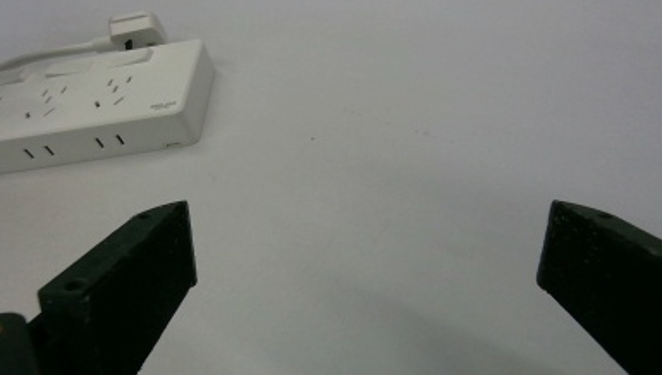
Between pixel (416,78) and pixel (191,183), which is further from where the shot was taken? Pixel (416,78).
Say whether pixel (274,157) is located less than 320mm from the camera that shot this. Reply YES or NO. YES.
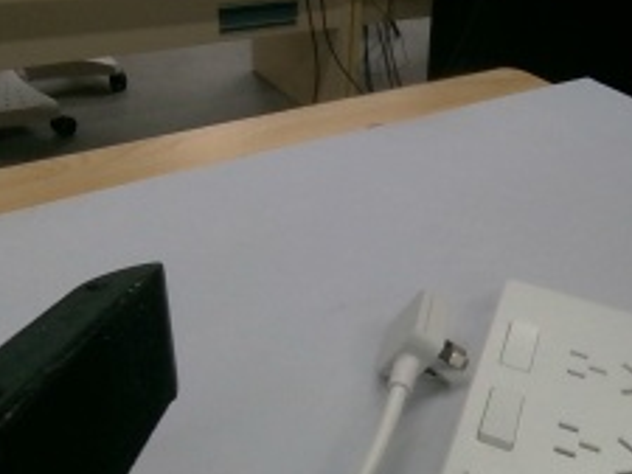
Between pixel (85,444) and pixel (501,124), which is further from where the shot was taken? Pixel (501,124).
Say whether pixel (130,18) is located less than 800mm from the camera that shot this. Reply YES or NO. NO.
